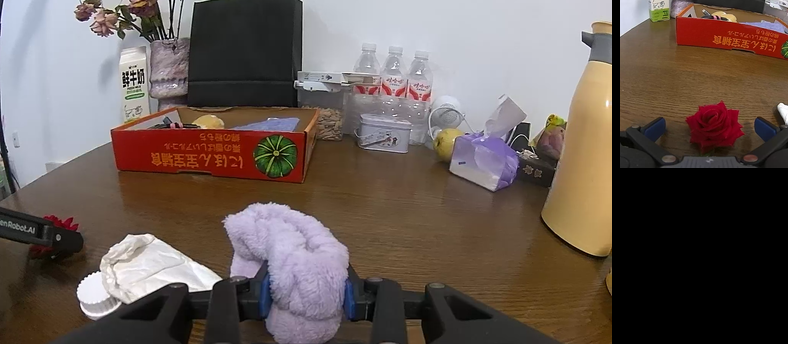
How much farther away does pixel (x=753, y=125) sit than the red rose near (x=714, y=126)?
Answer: 4.0 cm.
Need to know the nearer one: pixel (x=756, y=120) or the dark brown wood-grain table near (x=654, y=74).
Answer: Pixel (x=756, y=120).
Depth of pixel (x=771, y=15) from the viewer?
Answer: 47.3 cm.
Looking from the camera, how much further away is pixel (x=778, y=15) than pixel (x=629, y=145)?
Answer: 37.6 cm.
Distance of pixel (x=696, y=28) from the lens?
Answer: 29.1 cm.
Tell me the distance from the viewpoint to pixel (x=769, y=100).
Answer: 20.5 cm.
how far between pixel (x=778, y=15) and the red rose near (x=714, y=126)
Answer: 54.8 cm.
